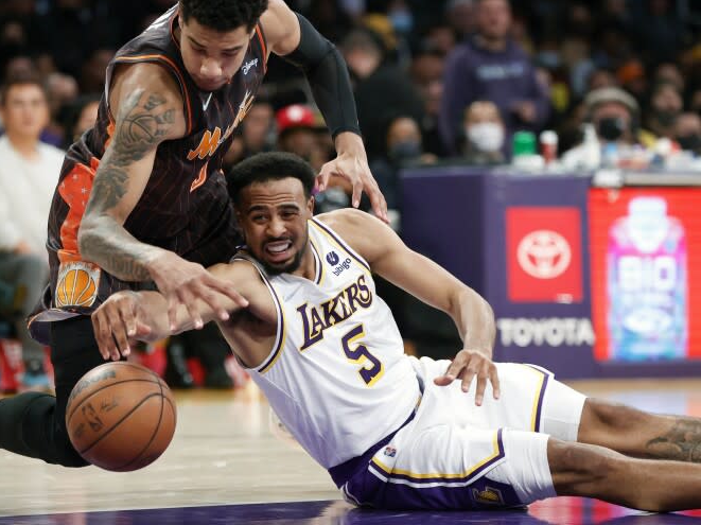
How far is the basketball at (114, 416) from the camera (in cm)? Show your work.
Edge pixels: (65, 416), (176, 416)
Physical size ≈ 29.4 cm
Size in pixels = 176 - 65 = 111 px
Focal length ≈ 2530 px
Depth = focal length · physical size / size in pixels = 2530 · 29.4 / 111 = 670.1 cm
